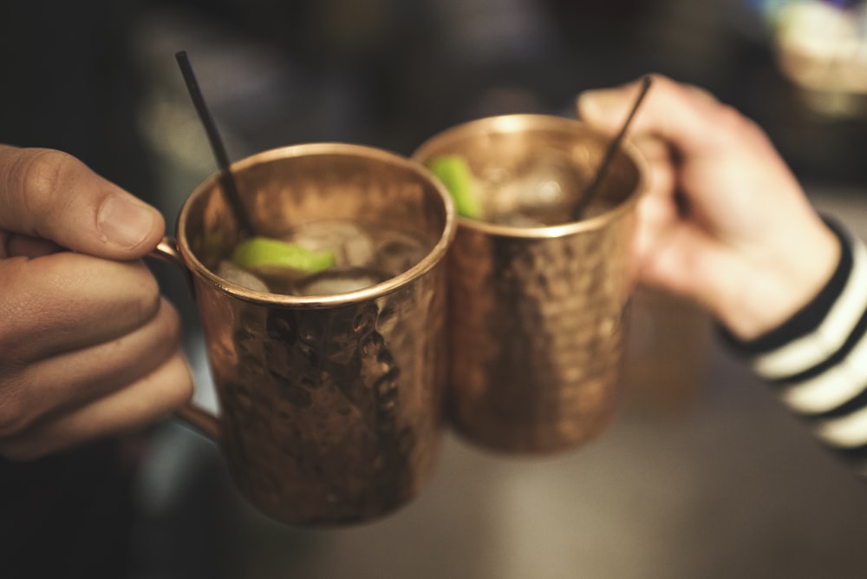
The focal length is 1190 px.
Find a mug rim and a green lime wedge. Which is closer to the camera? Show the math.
Mug rim: pixel (329, 298), depth ≈ 34.6 cm
Green lime wedge: pixel (280, 255), depth ≈ 38.4 cm
Compare the depths: 34.6 < 38.4
Answer: mug rim
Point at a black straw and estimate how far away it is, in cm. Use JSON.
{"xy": [216, 146], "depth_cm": 39.2}
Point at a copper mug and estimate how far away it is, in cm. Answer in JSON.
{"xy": [323, 352], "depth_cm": 35.9}
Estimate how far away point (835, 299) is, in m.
0.518
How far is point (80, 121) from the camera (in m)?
0.576
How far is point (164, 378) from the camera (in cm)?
39.8
